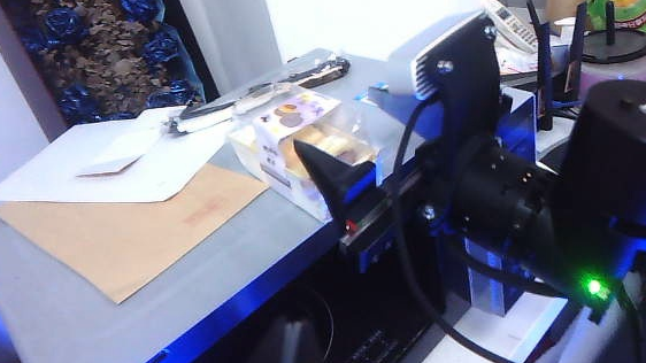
How much more must the gripper move forward for its fingers to be level with the brown envelope at (117, 244)?
23.8 centimetres.

Should the TCP slide left or right to align with the brown envelope at (117, 244)?
Left.

